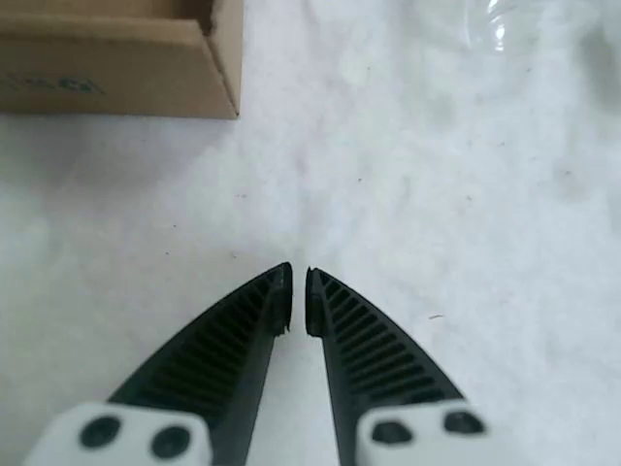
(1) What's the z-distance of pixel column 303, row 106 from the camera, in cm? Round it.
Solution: 15 centimeters
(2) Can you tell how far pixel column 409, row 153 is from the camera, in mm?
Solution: 156 millimeters
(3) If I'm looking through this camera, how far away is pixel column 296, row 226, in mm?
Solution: 152 millimeters
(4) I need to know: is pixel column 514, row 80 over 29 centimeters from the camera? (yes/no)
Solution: no
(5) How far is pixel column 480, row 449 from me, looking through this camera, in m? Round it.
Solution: 0.07 meters
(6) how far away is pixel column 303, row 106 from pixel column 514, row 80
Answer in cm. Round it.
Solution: 8 centimeters
